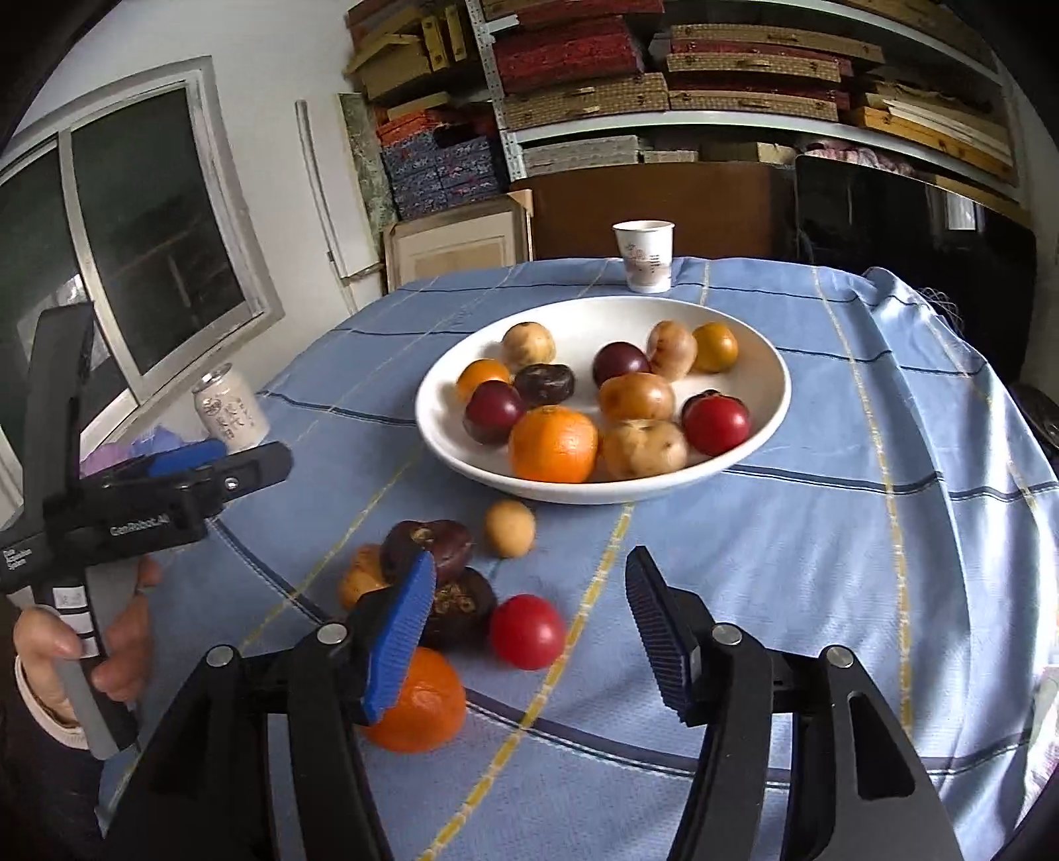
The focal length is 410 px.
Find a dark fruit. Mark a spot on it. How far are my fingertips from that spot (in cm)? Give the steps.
Where the fingertips would meet: at (535, 563), depth: about 12.9 cm
Dark fruit: at (619, 357), depth: about 26.4 cm
Ahead = object depth - fingertip depth = 26.4 - 12.9 = 13.5 cm
Right of the fingertips: about 5.7 cm
Down from the fingertips: about -9.9 cm
Distance = sqrt(ahead^2 + right^2 + down^2) = sqrt(13.5^2 + 5.7^2 + (-9.9)^2) = 17.7 cm
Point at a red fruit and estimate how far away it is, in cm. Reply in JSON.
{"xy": [527, 629], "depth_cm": 14.7}
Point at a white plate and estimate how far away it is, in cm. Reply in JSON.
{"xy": [579, 324], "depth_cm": 36.6}
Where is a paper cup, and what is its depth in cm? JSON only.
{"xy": [645, 243], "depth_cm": 42.0}
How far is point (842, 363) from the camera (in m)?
0.278
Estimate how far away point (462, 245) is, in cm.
133.9
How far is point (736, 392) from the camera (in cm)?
26.1
